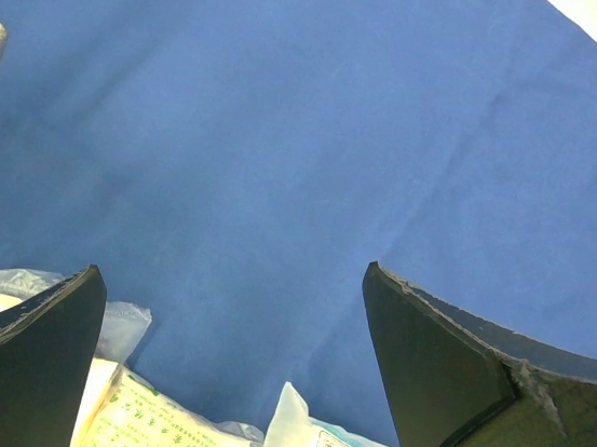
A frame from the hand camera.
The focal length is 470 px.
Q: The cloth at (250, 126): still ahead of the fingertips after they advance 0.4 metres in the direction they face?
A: No.
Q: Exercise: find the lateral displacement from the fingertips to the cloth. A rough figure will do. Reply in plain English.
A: Estimate: 0.01 metres right.
